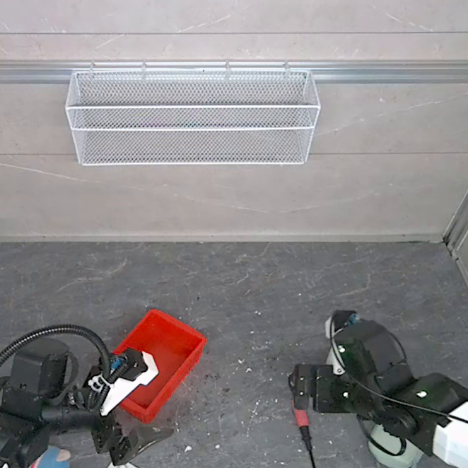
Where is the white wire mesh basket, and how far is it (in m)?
(153, 126), 1.025 m
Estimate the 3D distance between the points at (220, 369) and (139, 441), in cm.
38.2
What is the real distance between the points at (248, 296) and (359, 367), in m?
0.500
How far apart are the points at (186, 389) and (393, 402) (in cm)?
48.0
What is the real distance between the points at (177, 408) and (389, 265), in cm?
60.8
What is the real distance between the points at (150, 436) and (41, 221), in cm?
72.5
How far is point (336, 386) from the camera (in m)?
0.731
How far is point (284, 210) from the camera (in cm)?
122.2
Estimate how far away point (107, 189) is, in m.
1.171
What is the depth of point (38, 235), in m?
1.266
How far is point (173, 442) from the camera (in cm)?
91.6
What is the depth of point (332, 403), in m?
0.744
